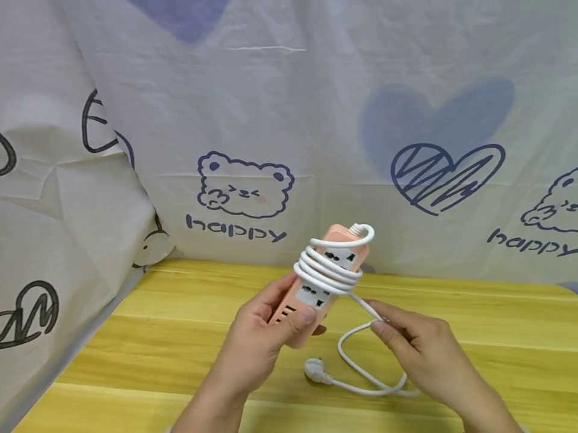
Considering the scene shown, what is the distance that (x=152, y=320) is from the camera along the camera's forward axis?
641 millimetres

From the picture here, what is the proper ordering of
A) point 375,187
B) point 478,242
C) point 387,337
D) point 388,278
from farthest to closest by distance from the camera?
point 388,278 > point 478,242 > point 375,187 > point 387,337

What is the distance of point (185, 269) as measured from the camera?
2.466 ft

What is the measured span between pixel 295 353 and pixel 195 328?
20.1cm

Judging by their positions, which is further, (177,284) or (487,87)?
(177,284)

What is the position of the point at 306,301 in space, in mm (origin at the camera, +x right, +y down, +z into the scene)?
(19, 103, 331)

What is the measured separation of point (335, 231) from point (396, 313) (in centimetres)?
13.7

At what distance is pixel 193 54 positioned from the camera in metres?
0.438

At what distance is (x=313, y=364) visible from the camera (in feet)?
1.648

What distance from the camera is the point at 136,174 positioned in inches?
23.35

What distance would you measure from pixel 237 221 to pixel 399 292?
396 millimetres

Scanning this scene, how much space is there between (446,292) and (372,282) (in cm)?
16.6

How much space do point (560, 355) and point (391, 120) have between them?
1.870ft

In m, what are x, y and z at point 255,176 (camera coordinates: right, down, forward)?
(-0.058, -0.080, 0.558)

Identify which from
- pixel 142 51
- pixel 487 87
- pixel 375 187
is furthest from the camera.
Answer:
pixel 375 187

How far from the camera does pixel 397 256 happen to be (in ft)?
2.153

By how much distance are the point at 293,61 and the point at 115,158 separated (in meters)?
0.354

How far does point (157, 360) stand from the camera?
0.558m

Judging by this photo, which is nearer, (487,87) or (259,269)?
(487,87)

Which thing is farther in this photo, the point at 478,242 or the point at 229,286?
the point at 229,286

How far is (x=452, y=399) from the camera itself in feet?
0.926

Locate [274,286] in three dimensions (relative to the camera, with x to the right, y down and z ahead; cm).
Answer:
(-1.6, 8.9, 35.2)

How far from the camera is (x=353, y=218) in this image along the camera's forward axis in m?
0.588
